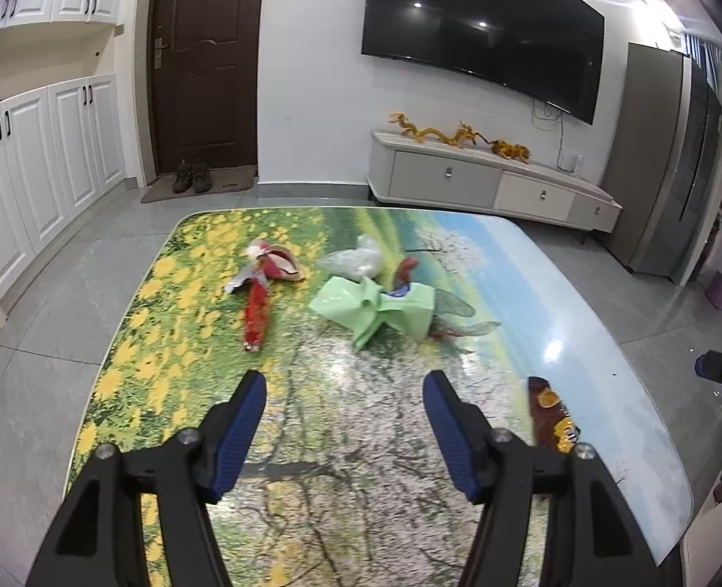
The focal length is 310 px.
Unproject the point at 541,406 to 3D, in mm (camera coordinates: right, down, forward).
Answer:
(151, 92, 209)

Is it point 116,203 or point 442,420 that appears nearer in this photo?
point 442,420

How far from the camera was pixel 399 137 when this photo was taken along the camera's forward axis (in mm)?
1341

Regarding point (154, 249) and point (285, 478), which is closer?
point (285, 478)

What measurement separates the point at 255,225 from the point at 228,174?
71.27 inches

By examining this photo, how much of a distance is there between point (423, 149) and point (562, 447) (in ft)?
4.38

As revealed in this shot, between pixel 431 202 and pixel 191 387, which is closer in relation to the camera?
pixel 191 387

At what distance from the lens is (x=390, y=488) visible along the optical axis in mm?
169

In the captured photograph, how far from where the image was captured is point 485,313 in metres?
0.31

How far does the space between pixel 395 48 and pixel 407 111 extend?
36.5cm

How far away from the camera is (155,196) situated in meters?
1.58

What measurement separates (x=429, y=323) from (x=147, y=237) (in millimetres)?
1489

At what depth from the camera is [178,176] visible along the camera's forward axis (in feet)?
5.28

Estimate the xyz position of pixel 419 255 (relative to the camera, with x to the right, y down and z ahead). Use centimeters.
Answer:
(7.6, -5.0, 39.1)

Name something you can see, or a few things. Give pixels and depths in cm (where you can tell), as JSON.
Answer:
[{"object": "TV cabinet", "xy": [489, 186], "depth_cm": 140.7}, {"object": "dark brown snack packet", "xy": [551, 417], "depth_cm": 19.1}, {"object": "landscape-printed table", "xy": [350, 457], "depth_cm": 18.5}, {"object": "crumpled green bag", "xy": [379, 310], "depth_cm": 25.7}, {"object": "clear plastic bag", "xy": [357, 261]}, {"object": "red wrapper", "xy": [257, 308], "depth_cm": 25.1}]

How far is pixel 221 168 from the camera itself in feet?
6.44

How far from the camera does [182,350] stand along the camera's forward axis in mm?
233

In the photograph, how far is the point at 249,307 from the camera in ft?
0.79
